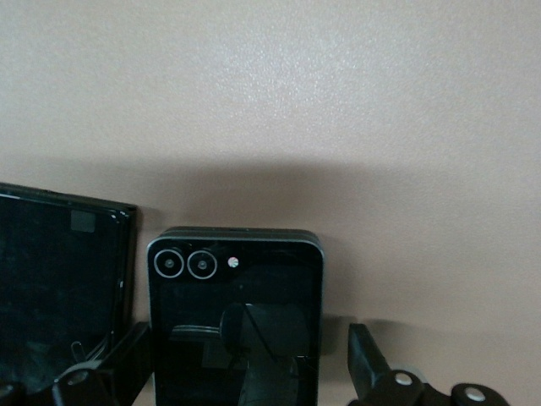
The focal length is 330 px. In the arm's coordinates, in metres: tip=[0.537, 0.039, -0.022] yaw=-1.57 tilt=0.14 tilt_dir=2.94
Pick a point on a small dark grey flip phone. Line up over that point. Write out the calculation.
Small dark grey flip phone: at (237, 321)
Going straight down, the gripper lands at: (252, 330)
Offset right in the picture ~ -0.003 m
Offset up in the picture ~ 0.024 m
Picture right, in the arm's axes = (cos(yaw), sin(yaw)) = (cos(-1.57), sin(-1.57)) = (0.001, -1.000)
Picture up, in the arm's axes = (-sin(yaw), cos(yaw)) = (1.000, 0.001)
Move = offset right * picture right + offset up * picture up = -0.003 * (0.001, -1.000) + 0.024 * (1.000, 0.001) = (0.024, 0.003) m
New position = tip + move = (0.537, 0.039) + (0.024, 0.003) = (0.561, 0.042) m
Distance to move = sqrt(0.024**2 + 0.003**2) = 0.024 m
Lined up before moving (within 0.02 m)? 0.024 >= 0.02, so no
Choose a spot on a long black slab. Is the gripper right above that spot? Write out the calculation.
Long black slab: at (59, 288)
Going straight down, the gripper lands at: (252, 330)
Offset right in the picture ~ -0.079 m
Offset up in the picture ~ 0.035 m
Picture right, in the arm's axes = (cos(yaw), sin(yaw)) = (cos(-1.57), sin(-1.57)) = (0.001, -1.000)
Picture up, in the arm's axes = (-sin(yaw), cos(yaw)) = (1.000, 0.001)
Move = offset right * picture right + offset up * picture up = -0.079 * (0.001, -1.000) + 0.035 * (1.000, 0.001) = (0.035, 0.079) m
New position = tip + move = (0.537, 0.039) + (0.035, 0.079) = (0.572, 0.118) m
Distance to move = sqrt(0.035**2 + 0.079**2) = 0.086 m
Lined up (within 0.02 m)? 0.086 >= 0.02, so no
